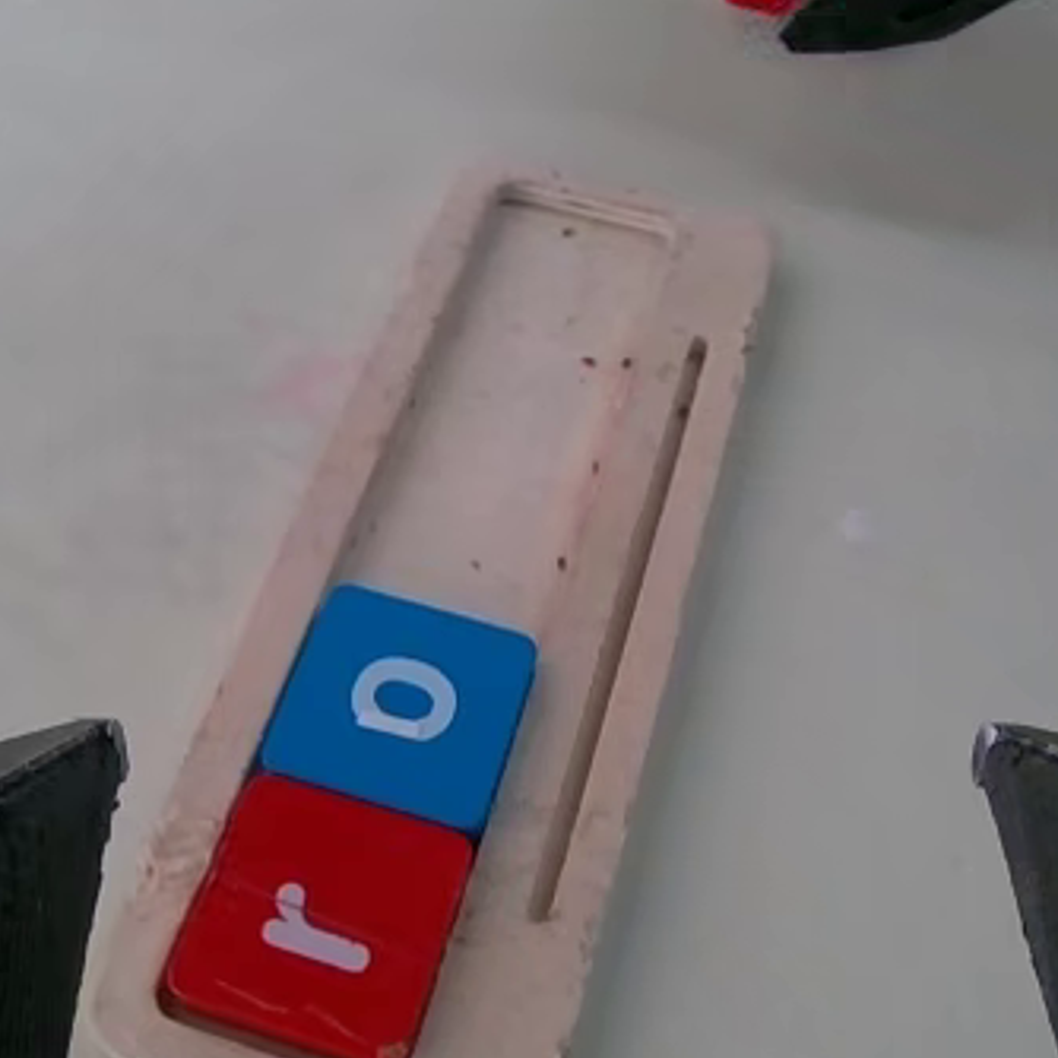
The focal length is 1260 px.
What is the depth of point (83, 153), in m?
0.24
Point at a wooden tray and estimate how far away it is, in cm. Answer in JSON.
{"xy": [521, 464], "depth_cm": 20.4}
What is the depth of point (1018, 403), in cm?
21.7
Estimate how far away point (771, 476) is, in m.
0.21
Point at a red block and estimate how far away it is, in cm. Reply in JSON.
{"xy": [308, 945], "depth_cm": 15.7}
